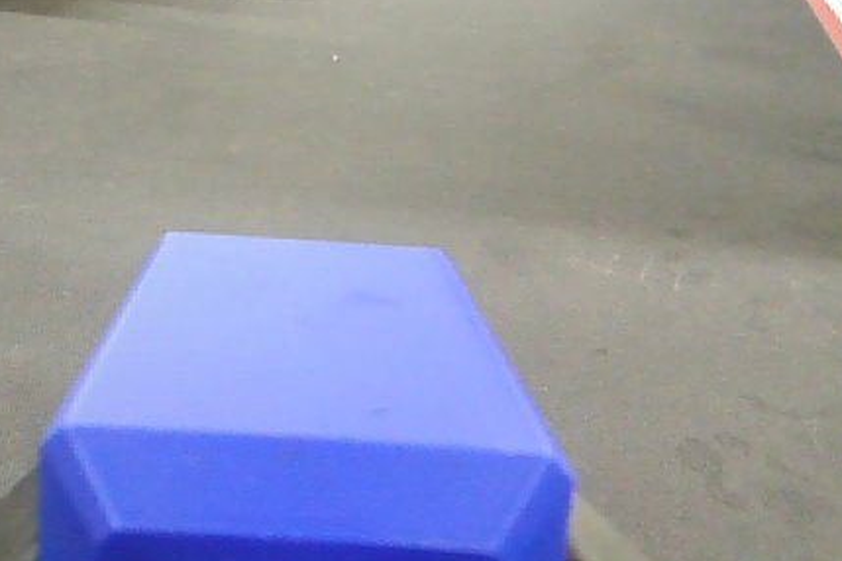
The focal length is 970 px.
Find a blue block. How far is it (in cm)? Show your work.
Position in the image: (301, 458)
Opposite edges: (42, 500), (568, 505)
Apparent span = √((568 - 42)² + (505 - 500)²) = 526 px
Physical span ≈ 4.8 cm
Depth = focal length × physical span / apparent span = 970 × 4.8 / 526 = 8.9 cm
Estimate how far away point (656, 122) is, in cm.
78.5
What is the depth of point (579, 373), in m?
0.51
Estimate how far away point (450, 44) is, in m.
0.93
